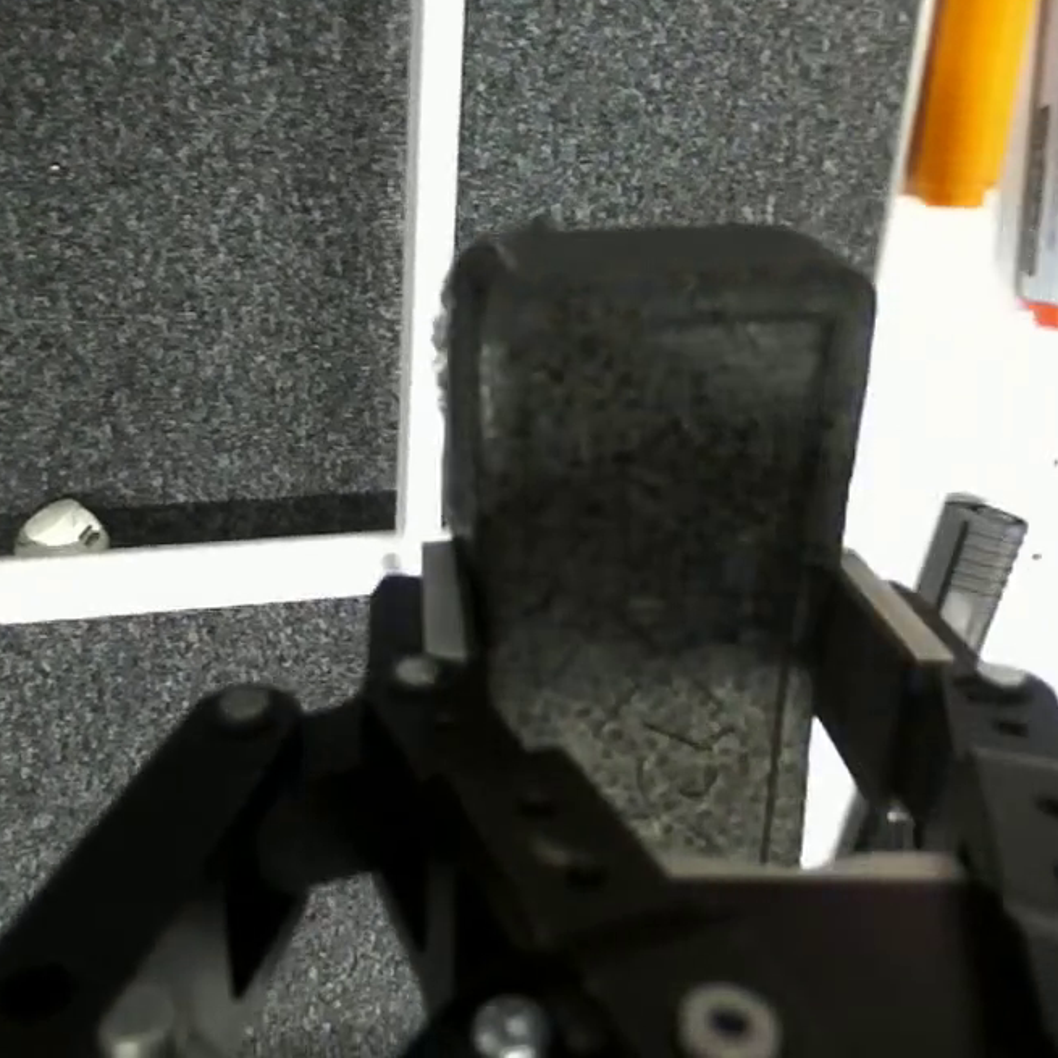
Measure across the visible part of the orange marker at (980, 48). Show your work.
Actual size ≈ 1.9 cm
Edge pixels: (928, 39), (1027, 57)
Apparent size = √((1027 - 928)² + (57 - 39)²) = 101 px
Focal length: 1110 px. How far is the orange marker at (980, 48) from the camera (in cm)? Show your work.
Distance from the camera = focal length × actual size / apparent size = 1110 × 1.9 / 101 = 20.9 cm
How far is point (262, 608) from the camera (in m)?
1.09
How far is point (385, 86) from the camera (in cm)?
95.4
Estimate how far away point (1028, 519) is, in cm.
26.7
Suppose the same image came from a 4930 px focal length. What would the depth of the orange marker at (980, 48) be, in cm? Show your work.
Distance from the camera = focal length × actual size / apparent size = 4930 × 1.9 / 101 = 92.7 cm
